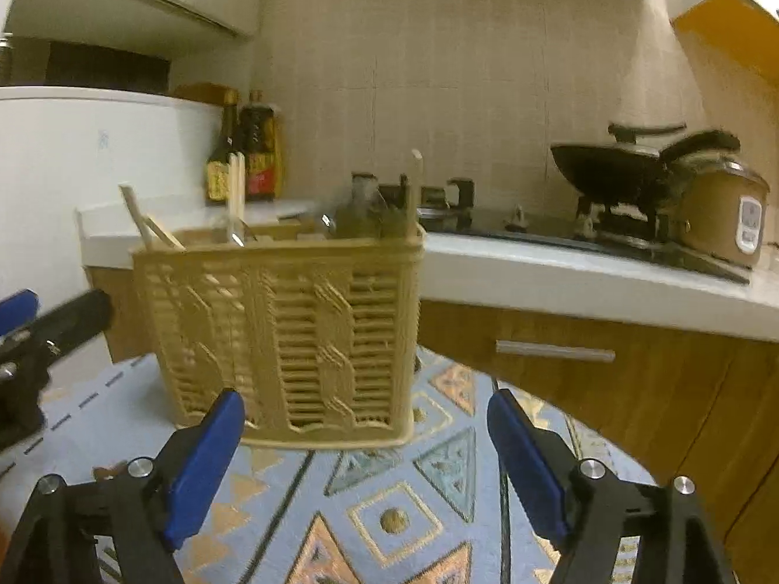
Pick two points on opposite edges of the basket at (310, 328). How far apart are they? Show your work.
Physical size ≈ 15.9 cm
Edge pixels: (278, 224), (279, 446)
Size in pixels = sqrt((279 - 278)^2 + (446 - 224)^2) = 222 px
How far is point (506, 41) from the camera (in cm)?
68.8
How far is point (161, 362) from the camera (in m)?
0.220
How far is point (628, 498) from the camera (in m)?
0.057
